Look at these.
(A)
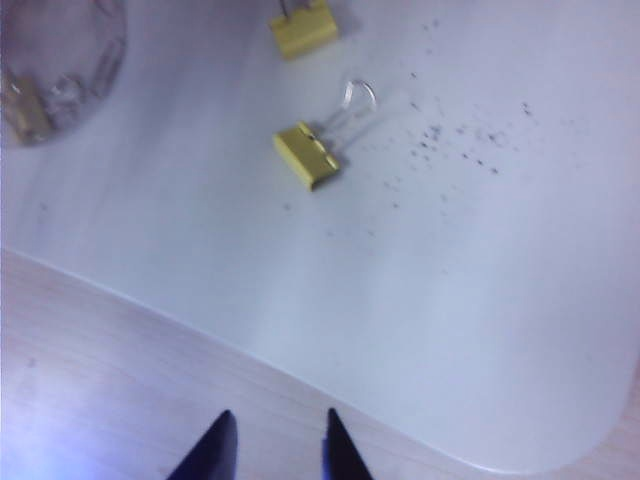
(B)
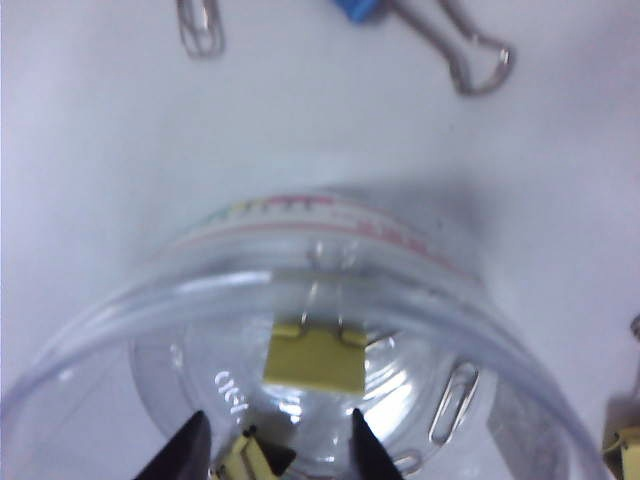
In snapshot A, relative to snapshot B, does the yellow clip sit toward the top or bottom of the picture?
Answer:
Top
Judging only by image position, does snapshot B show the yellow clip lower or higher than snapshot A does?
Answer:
Lower
